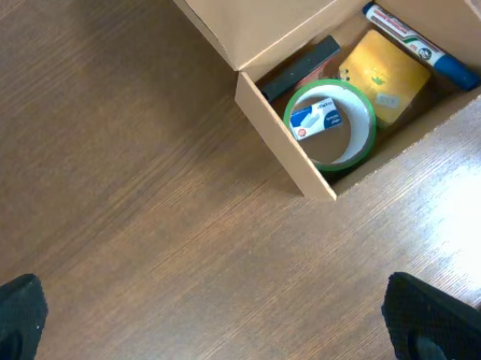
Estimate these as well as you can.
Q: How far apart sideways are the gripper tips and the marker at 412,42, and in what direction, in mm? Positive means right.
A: 194
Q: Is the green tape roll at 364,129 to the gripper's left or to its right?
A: right
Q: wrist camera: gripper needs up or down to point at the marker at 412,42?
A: up
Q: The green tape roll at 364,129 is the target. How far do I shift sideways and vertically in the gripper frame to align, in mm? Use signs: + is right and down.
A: (143, 46)
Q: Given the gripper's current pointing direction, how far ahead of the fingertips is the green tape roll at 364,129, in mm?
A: 256
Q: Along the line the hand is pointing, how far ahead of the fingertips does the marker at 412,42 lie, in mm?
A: 299
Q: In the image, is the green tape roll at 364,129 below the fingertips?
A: no
